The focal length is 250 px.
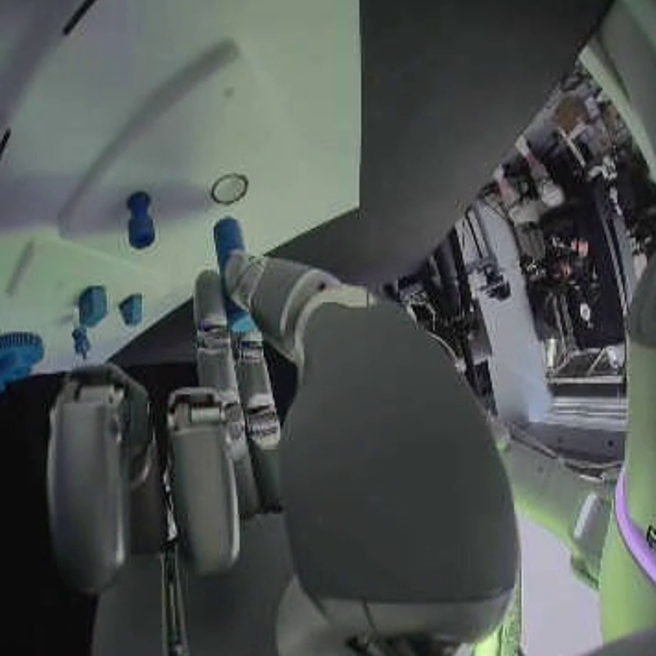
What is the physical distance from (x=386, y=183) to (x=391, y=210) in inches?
2.25

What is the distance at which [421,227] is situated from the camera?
0.340m

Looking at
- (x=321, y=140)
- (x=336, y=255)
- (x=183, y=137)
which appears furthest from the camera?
(x=336, y=255)

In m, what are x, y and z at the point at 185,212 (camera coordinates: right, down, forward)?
(-0.080, -0.056, 0.123)

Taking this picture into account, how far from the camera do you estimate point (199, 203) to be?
0.124m

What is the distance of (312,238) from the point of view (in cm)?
24.3

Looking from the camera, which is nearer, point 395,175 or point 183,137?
point 183,137

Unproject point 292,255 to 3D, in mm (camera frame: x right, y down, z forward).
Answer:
(-37, -62, 259)

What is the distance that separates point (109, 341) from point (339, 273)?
1.074 ft

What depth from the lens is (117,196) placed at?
0.085m

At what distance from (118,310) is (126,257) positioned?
0.069 m

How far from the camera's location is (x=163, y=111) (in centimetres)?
7.0

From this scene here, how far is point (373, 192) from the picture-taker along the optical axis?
21.0cm

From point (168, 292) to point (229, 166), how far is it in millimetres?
125

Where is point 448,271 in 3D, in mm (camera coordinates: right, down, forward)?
(284, -110, 549)

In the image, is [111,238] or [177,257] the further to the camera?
[177,257]

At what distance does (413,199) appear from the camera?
253mm

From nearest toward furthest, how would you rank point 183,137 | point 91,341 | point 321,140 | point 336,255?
point 183,137
point 321,140
point 91,341
point 336,255

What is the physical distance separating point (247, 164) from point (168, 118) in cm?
5.1

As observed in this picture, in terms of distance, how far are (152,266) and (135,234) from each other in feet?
0.219

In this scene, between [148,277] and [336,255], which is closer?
[148,277]

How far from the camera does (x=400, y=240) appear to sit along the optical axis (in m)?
0.359

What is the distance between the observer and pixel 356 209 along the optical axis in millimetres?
226
